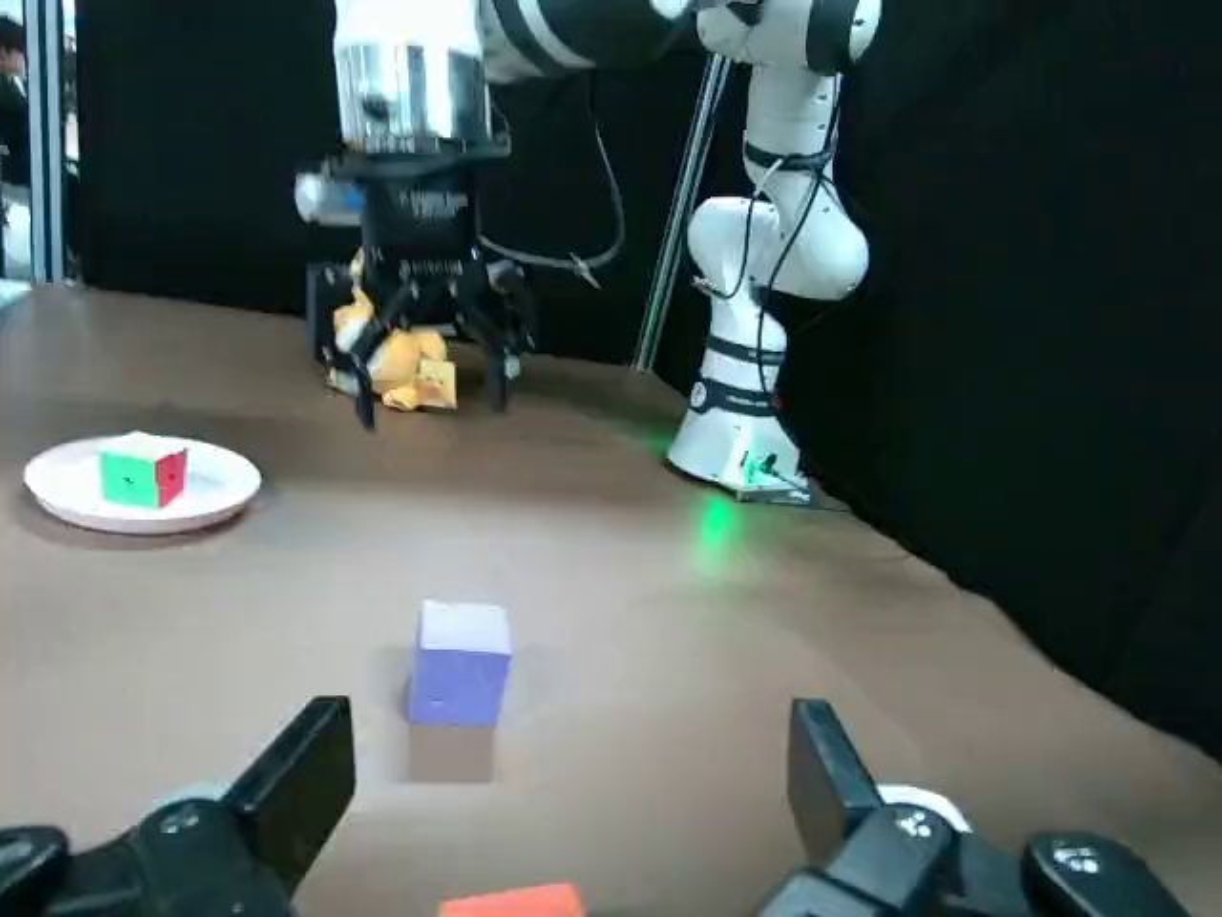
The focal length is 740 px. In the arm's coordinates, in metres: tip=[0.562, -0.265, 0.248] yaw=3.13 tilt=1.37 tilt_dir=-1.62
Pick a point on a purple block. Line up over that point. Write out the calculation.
Purple block: at (461, 661)
Where the gripper would land: below the picture
Offset right in the picture: about -0.059 m
Offset up in the picture: about 0.279 m
Picture right, in the arm's axes = (cos(yaw), sin(yaw)) = (cos(3.13), sin(3.13)) = (-1.000, 0.012)
Picture up, in the arm's axes = (-sin(yaw), cos(yaw)) = (-0.012, -1.000)
Move = offset right * picture right + offset up * picture up = -0.059 * (-1.000, 0.012) + 0.279 * (-0.012, -1.000) = (0.056, -0.280) m
Goal = tip + move = (0.562, -0.265) + (0.056, -0.280) = (0.618, -0.545) m
Length of the move = sqrt(0.056^2 + (-0.280)^2) = 0.286 m
Lined up before moving (within 0.02 m)? 0.286 >= 0.02, so no
